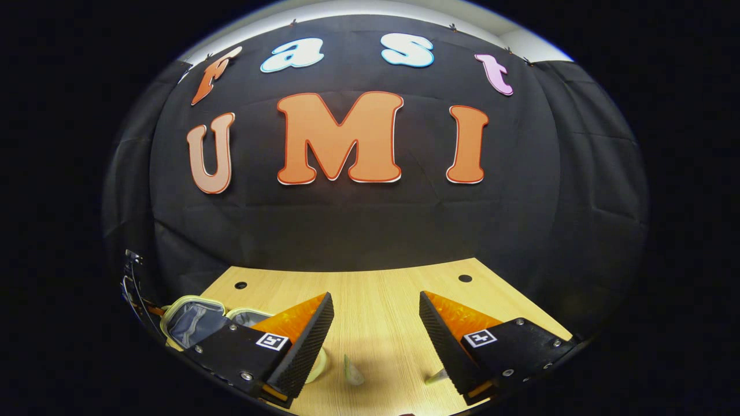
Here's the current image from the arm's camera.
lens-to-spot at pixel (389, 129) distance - 18.5 inches
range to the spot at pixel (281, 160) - 18.9 inches
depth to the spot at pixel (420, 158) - 20.5 inches
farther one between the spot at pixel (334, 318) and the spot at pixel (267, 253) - The spot at pixel (267, 253)
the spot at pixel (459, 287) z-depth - 21.4 inches
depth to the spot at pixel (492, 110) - 18.2 inches
